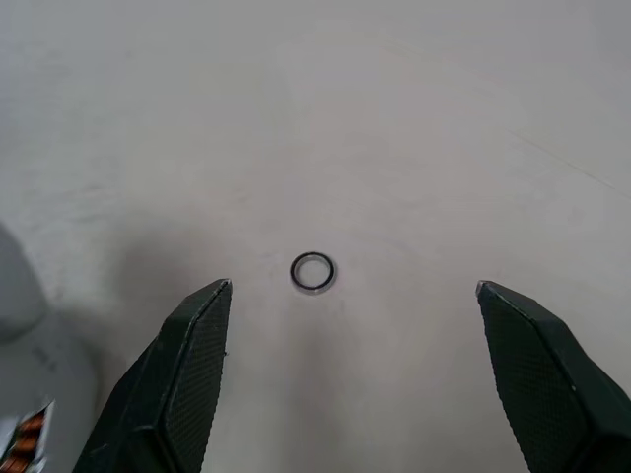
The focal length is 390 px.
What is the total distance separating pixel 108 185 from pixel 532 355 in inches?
8.16

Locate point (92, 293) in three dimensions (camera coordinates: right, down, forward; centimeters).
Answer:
(-9.6, 2.5, 16.8)

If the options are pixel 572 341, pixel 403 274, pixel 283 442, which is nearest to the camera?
pixel 572 341

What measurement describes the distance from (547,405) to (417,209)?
0.122 meters

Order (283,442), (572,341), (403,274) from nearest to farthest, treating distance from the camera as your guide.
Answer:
(572,341) < (283,442) < (403,274)

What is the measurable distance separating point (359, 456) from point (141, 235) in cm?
13.5

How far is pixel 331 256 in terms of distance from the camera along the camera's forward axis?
0.566 ft

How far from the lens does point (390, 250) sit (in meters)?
0.171

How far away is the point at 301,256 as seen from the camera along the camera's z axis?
0.570ft

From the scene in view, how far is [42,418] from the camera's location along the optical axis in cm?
11.4

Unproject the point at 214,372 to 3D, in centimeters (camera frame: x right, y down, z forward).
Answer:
(-2.2, 3.1, 8.6)

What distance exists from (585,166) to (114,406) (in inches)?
8.88

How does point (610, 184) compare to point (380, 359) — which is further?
point (610, 184)

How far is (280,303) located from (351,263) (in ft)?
0.115

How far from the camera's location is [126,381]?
6.6 centimetres

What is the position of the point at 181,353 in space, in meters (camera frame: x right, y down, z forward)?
(-0.024, 0.021, 0.070)

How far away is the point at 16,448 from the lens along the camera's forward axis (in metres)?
0.111

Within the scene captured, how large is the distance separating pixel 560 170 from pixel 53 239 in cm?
25.2

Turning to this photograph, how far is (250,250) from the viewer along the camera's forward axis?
0.177 meters

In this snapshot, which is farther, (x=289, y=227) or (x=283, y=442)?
(x=289, y=227)

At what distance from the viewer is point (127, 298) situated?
16.5 cm

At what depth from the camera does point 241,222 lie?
0.187m

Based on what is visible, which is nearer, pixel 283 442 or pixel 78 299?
pixel 283 442
